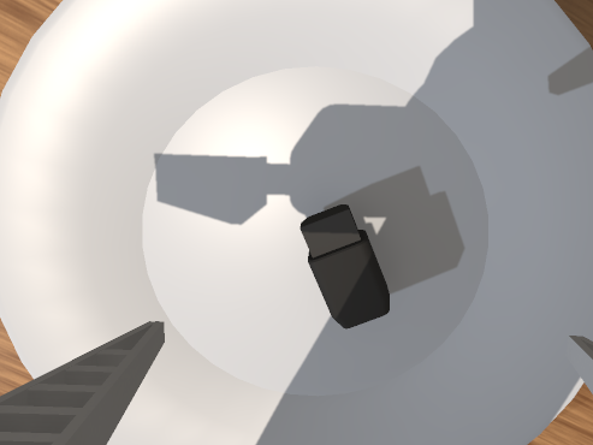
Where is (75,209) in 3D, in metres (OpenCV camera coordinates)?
(-0.078, -0.005, 0.195)

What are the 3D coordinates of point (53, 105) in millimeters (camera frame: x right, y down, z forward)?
(-80, -39, 180)

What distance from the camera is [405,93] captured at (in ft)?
0.602

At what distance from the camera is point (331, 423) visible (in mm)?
220

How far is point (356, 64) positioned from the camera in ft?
0.594

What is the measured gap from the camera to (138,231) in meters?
0.204

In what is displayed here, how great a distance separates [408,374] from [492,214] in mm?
75

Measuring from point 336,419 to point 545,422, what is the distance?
84 millimetres

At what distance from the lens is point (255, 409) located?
0.221 meters

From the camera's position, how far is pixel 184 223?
202mm

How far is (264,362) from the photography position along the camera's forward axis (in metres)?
0.218

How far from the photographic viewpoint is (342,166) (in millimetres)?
193

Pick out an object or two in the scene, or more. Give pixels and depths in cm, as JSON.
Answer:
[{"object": "plug", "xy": [345, 267], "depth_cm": 18.6}, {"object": "plate", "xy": [280, 125], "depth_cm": 19.0}]
